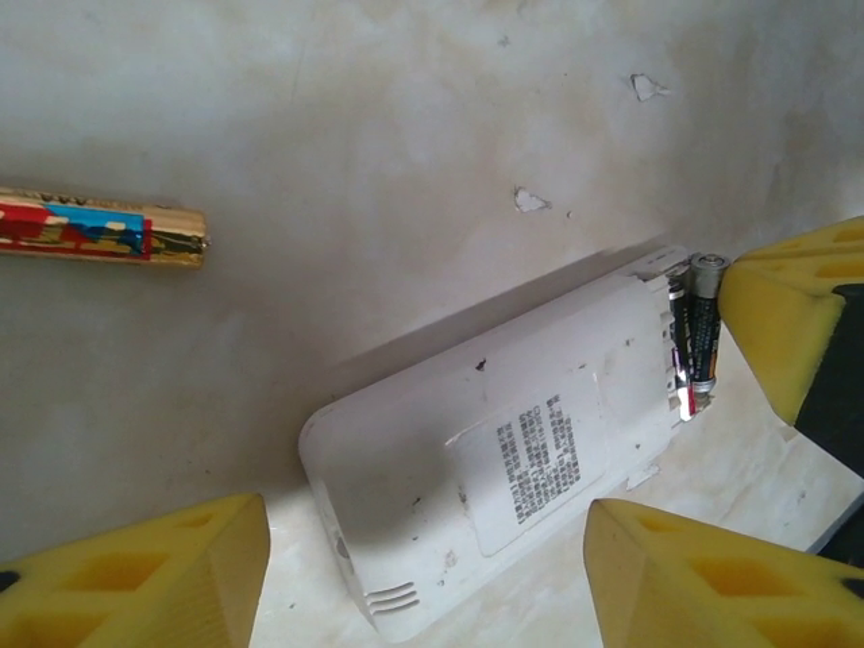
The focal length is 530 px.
In the gripper's forward direction, the gap from the tips to the remote @ (500, 459) measures 22 mm.
The horizontal offset in the image from the tool tip to the remote @ (500, 459) is 16 mm right.
